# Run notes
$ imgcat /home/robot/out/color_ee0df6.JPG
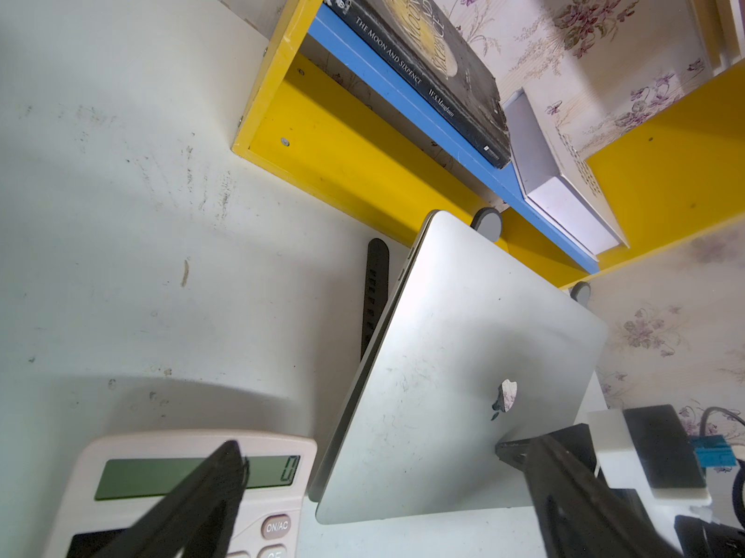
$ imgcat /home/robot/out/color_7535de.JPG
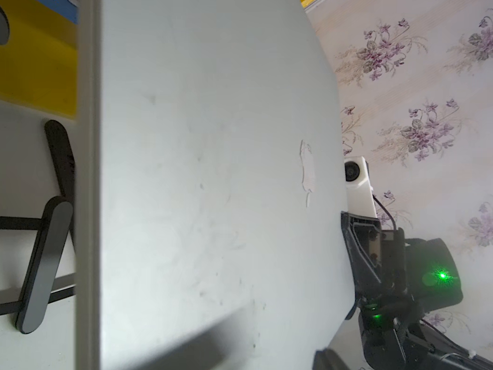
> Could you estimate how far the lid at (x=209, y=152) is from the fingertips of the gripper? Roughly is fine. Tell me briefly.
Around 6 centimeters, I'd say.
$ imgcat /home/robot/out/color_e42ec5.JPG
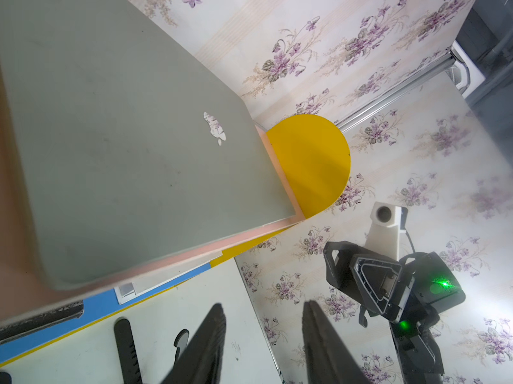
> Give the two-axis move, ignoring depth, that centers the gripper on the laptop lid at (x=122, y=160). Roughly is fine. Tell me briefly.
About 8 centimeters to the left and 5 centimeters up.
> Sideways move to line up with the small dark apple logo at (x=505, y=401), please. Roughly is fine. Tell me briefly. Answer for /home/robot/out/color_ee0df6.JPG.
For the small dark apple logo at (x=505, y=401): 10 centimeters to the right.
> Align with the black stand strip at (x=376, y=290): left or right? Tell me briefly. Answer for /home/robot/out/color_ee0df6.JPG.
From what I can see, left.
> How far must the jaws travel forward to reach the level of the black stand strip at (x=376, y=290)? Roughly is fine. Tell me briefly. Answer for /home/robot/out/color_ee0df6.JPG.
Approximately 24 centimeters.
